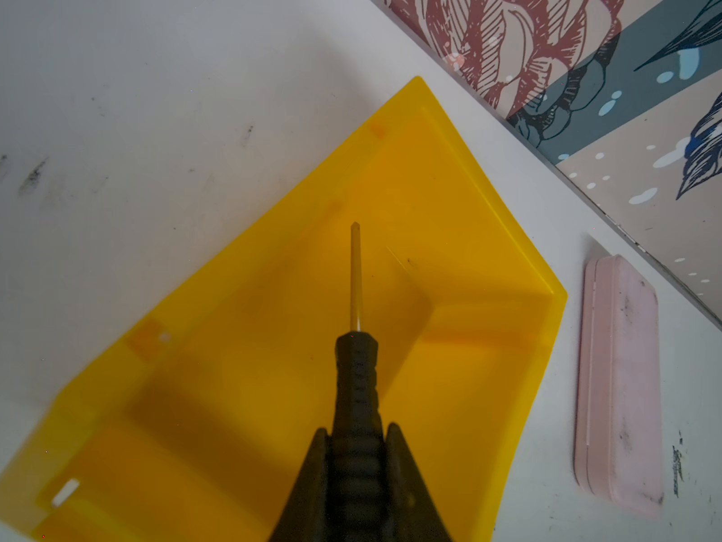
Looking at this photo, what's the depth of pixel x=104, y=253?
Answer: Looks like 12.4 centimetres.
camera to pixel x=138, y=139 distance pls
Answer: Roughly 13.6 centimetres.
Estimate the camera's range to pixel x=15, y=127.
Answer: 11.6 centimetres, roughly.
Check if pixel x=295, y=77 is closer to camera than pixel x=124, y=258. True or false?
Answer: False.
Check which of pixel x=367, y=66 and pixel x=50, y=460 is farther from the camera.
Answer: Looks like pixel x=367, y=66.
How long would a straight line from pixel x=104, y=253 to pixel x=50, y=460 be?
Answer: Around 8.6 centimetres.
